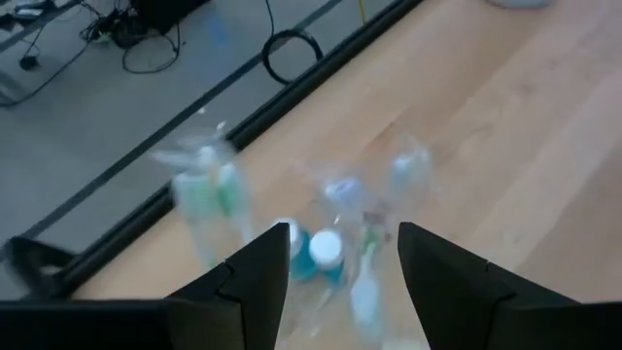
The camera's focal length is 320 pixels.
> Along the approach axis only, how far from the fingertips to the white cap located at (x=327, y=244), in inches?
3.5 inches
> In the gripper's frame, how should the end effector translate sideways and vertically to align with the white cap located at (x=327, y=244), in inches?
0.1 inches to the left, 2.3 inches down
